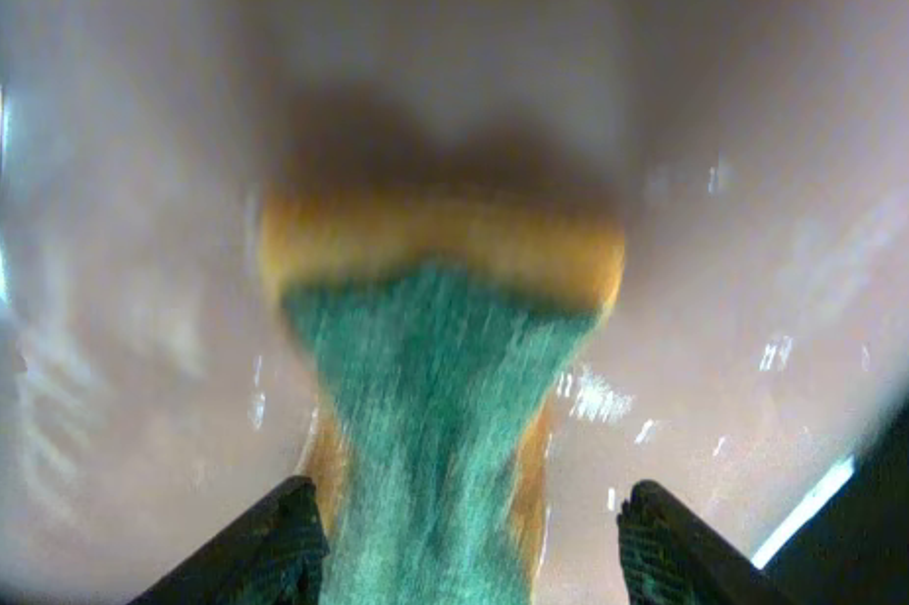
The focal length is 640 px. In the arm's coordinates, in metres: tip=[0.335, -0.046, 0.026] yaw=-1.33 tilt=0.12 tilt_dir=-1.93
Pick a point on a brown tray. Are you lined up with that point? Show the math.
Brown tray: pixel (134, 226)
Going straight down, the gripper lands at: (456, 429)
Error right in the image ≈ -0.050 m
Error up in the image ≈ 0.034 m
Image right, in the arm's axes = (cos(yaw), sin(yaw)) = (cos(-1.33), sin(-1.33)) = (0.238, -0.971)
Image up, in the arm's axes = (-sin(yaw), cos(yaw)) = (0.971, 0.238)
Move = error right × image right + error up × image up = -0.050 × (0.238, -0.971) + 0.034 × (0.971, 0.238) = (0.021, 0.057) m
Target = tip + move = (0.335, -0.046) + (0.021, 0.057) = (0.356, 0.011) m
Distance to move = √(0.021² + 0.057²) = 0.061 m
Lined up (within 0.02 m)? 0.061 ≥ 0.02, so no
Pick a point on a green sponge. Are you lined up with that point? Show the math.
Green sponge: pixel (427, 462)
Going straight down, the gripper lands at: (456, 429)
Error right in the image ≈ -0.006 m
Error up in the image ≈ -0.007 m
Image right, in the arm's axes = (cos(yaw), sin(yaw)) = (cos(-1.33), sin(-1.33)) = (0.238, -0.971)
Image up, in the arm's axes = (-sin(yaw), cos(yaw)) = (0.971, 0.238)
Move = error right × image right + error up × image up = -0.006 × (0.238, -0.971) + (-0.007) × (0.971, 0.238) = (-0.008, 0.004) m
Target = tip + move = (0.335, -0.046) + (-0.008, 0.004) = (0.327, -0.042) m
Distance to move = √((-0.008)² + 0.004²) = 0.009 m
Lined up (within 0.02 m)? 0.009 < 0.02, so yes
